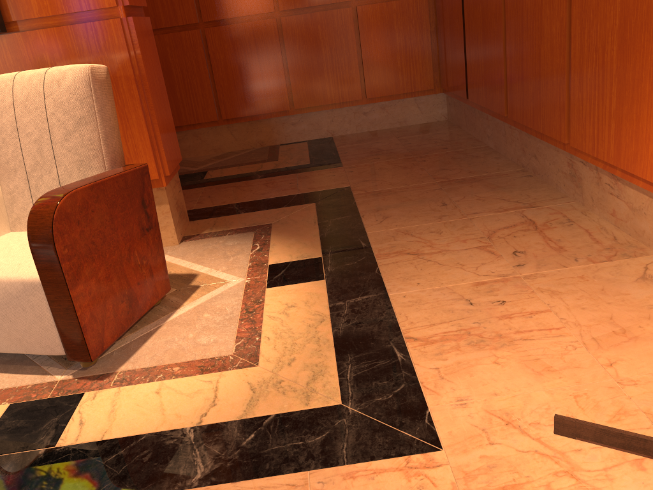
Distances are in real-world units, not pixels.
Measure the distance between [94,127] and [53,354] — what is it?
2.68 feet

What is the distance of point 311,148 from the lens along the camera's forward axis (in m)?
4.69

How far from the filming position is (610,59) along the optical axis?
2.18 meters

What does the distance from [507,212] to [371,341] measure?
1.25 meters

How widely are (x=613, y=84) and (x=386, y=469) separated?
1.71 m

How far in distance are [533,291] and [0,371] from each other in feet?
6.22

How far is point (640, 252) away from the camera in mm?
2164

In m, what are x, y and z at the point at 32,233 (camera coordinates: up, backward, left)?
(-0.04, -1.75, 0.91)

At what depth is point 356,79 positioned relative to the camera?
482cm

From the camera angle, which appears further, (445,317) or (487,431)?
(445,317)

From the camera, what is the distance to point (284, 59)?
15.6ft

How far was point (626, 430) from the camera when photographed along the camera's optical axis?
1.27m

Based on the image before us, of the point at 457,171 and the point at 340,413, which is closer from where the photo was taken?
the point at 340,413

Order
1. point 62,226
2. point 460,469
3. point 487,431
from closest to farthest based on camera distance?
1. point 460,469
2. point 487,431
3. point 62,226

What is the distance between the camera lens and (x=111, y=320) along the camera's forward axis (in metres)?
1.97

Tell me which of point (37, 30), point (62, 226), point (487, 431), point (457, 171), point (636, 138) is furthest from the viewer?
point (457, 171)

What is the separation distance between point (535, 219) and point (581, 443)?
4.77 feet

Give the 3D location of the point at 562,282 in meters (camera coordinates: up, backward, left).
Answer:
(-0.22, -2.03, -0.85)

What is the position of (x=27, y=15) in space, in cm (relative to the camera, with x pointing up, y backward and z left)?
(92, -250, 133)

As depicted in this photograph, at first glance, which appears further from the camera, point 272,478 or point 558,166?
point 558,166

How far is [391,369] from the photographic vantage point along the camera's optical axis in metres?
1.69

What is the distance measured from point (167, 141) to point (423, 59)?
2.70 meters

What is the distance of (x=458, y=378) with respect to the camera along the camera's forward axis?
5.25ft
